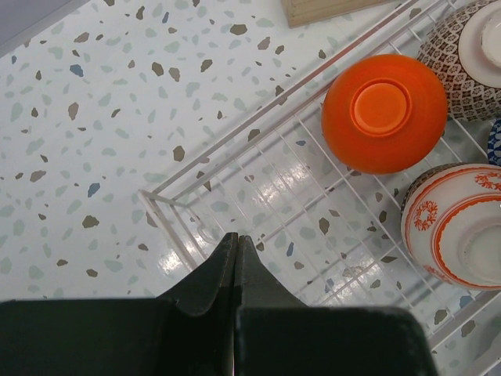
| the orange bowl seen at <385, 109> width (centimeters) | 11 |
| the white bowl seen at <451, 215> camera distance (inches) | 9 |
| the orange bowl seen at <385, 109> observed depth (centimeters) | 24 |
